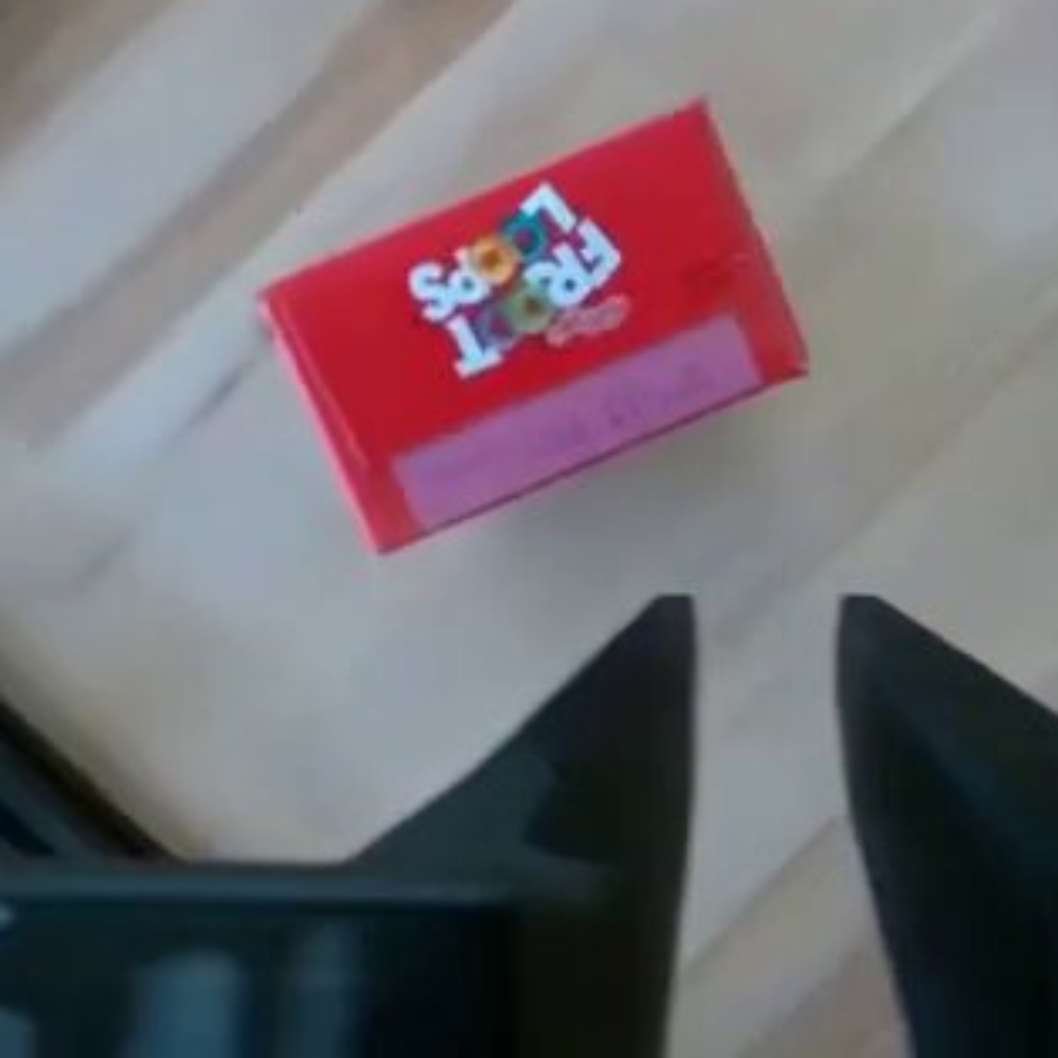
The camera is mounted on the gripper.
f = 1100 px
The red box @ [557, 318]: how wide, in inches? Around 1.6 inches
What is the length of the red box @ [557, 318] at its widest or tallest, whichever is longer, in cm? Around 6.8 centimeters
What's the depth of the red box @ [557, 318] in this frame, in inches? Around 6.1 inches
